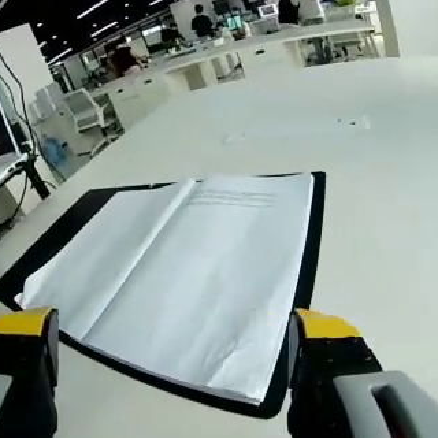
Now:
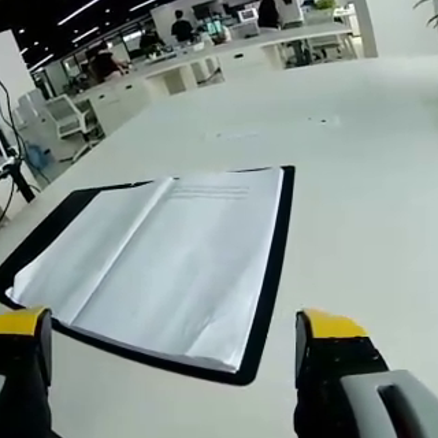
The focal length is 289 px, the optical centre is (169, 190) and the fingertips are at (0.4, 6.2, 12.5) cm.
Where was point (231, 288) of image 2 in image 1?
[258, 311]
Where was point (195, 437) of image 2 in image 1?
out of view
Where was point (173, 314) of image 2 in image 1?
[194, 337]
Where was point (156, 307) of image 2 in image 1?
[176, 327]
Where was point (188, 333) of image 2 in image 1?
[210, 360]
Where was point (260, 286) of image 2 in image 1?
[290, 309]
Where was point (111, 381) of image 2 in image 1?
[125, 404]
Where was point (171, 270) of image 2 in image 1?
[193, 285]
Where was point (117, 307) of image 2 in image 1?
[132, 324]
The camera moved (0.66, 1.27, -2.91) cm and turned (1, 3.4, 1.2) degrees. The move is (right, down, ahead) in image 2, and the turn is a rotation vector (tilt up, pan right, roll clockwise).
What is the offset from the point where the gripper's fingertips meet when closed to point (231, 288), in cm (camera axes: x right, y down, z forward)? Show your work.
Same point in image 1: (258, 311)
Lens distortion: too large to triangulate
Depth ≈ 25.1 cm
Right of the camera ≈ 5.7 cm
Down from the camera ≈ 9.0 cm
From the fingertips = (right, down, depth) - fingertips = (5.7, 9.0, 25.1) - (0.4, 6.2, 12.5) = (5.3, 2.8, 12.6) cm
Between the fingers? no
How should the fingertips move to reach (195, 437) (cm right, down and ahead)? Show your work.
Same point in image 1: out of view, so can't triangulate
Depth ≈ 14.9 cm
Right of the camera ≈ 1.8 cm
Down from the camera ≈ 17.5 cm
From the fingertips = (right, down, depth) - fingertips = (1.8, 17.5, 14.9) - (0.4, 6.2, 12.5) = (1.4, 11.3, 2.4) cm
Between the fingers? no
